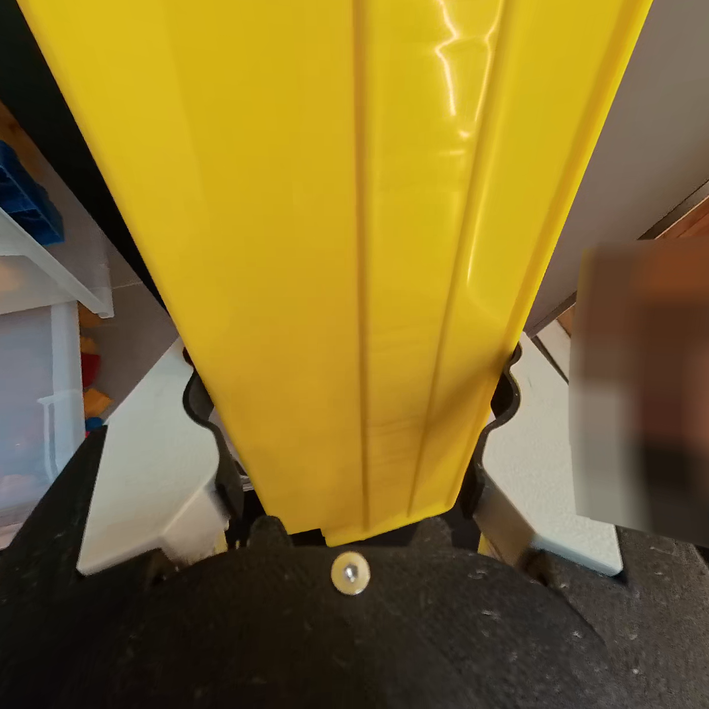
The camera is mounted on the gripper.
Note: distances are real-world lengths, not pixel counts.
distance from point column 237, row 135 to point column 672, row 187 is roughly twenty-four inches
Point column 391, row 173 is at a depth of three inches.
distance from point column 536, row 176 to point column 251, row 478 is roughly six inches
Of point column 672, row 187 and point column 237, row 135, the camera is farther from point column 672, row 187.
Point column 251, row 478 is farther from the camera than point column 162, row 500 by three inches.
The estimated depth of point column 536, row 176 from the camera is three inches.
